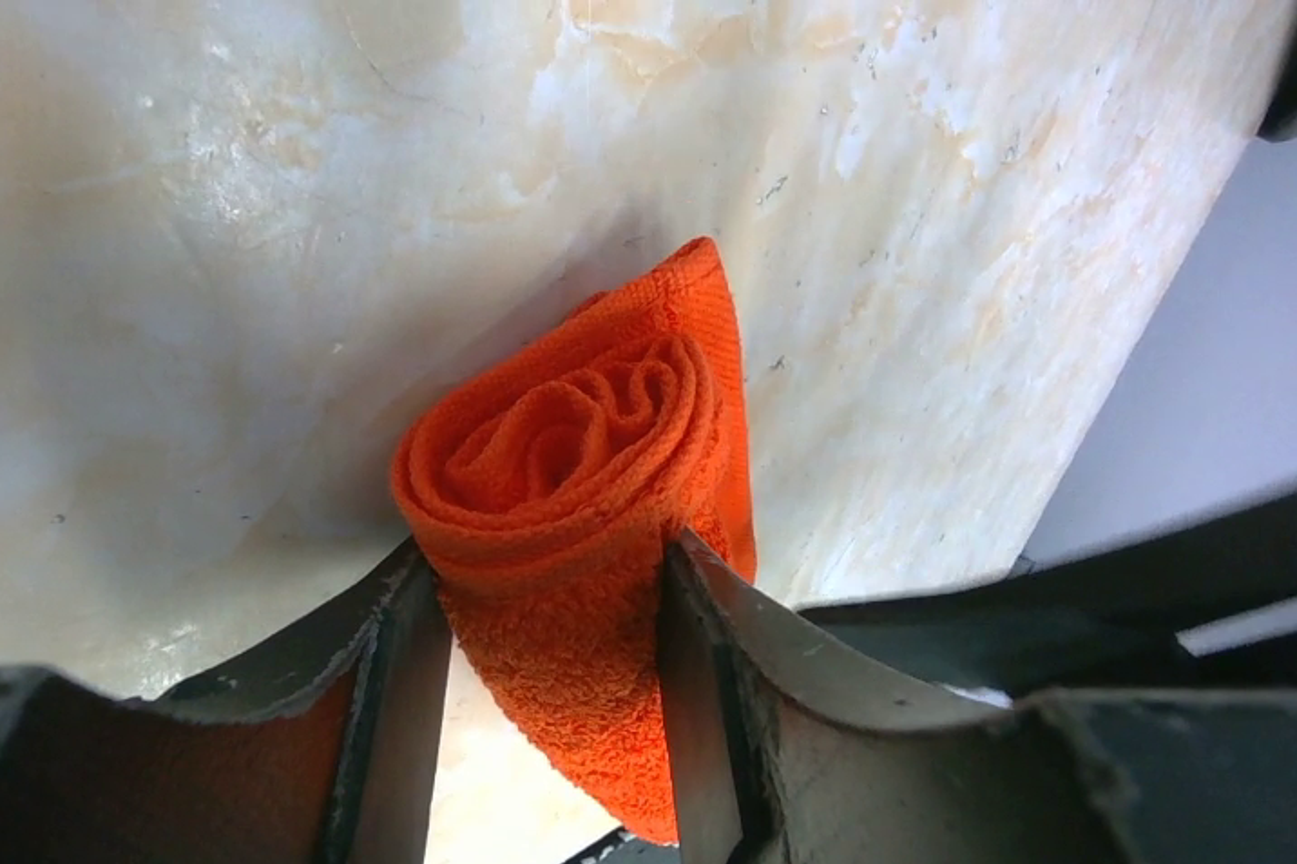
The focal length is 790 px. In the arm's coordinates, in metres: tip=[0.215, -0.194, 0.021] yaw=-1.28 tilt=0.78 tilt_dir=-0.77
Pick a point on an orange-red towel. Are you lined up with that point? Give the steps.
Orange-red towel: pixel (576, 453)
Where the gripper would land, going straight down: (499, 501)
Gap right in the picture ~ -0.002 m
Gap up in the picture ~ 0.022 m
Picture right, in the arm's axes = (cos(yaw), sin(yaw)) = (cos(-1.28), sin(-1.28)) = (0.287, -0.958)
Picture up, in the arm's axes = (-sin(yaw), cos(yaw)) = (0.958, 0.287)
Move = gap right * picture right + gap up * picture up = -0.002 * (0.287, -0.958) + 0.022 * (0.958, 0.287) = (0.021, 0.008) m
Target = tip + move = (0.215, -0.194) + (0.021, 0.008) = (0.236, -0.186) m
Length of the move = sqrt(0.021**2 + 0.008**2) = 0.022 m
Lined up (within 0.02 m)? 0.022 >= 0.02, so no
